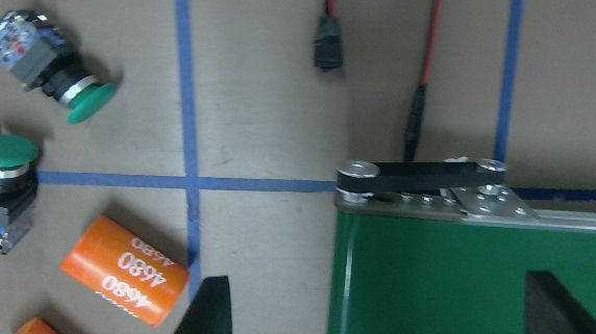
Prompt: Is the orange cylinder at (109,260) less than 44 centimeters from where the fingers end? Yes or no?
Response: yes

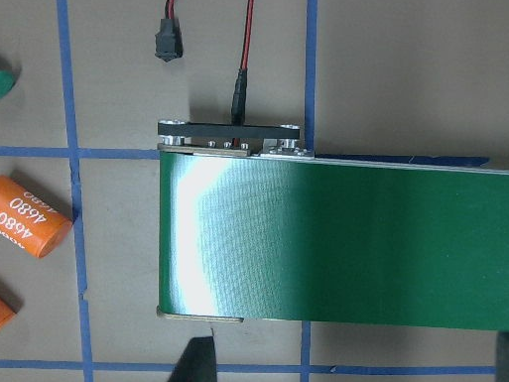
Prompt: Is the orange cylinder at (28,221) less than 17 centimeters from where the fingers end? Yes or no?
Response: no

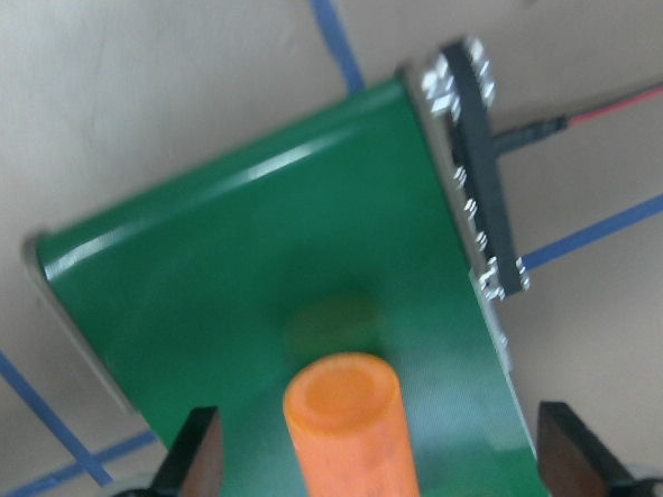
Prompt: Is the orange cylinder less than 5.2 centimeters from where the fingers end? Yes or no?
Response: yes

